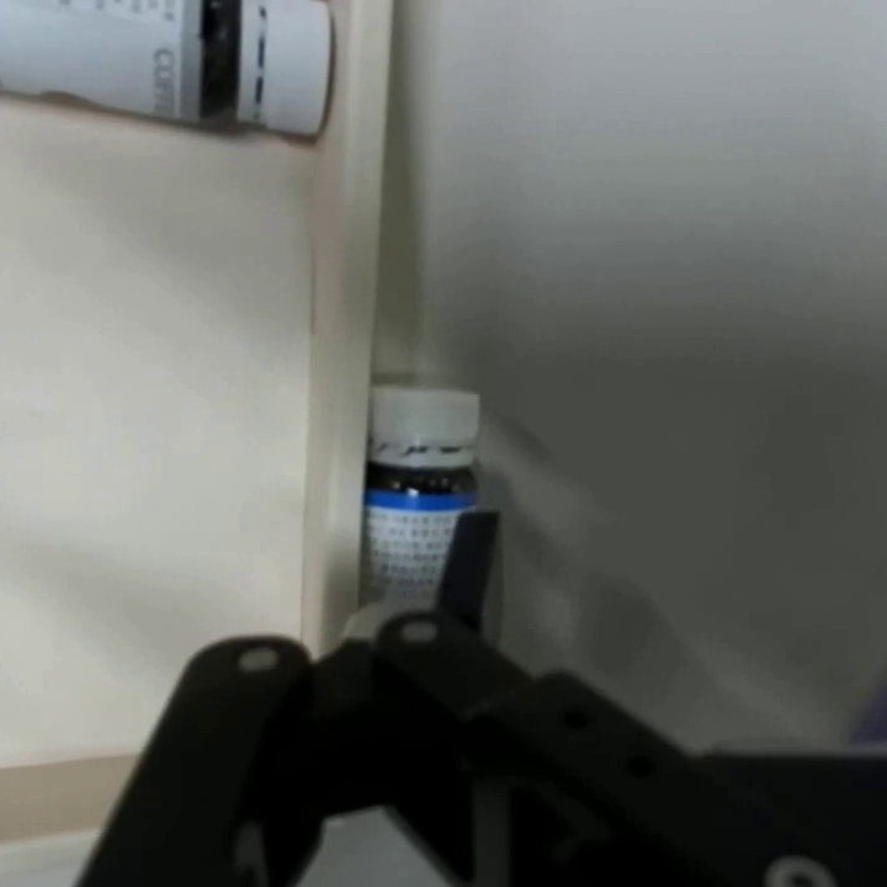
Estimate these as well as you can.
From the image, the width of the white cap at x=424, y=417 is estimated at 20 millimetres.
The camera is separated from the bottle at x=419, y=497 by 169 millimetres.
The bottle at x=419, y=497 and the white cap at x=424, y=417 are 15 millimetres apart.
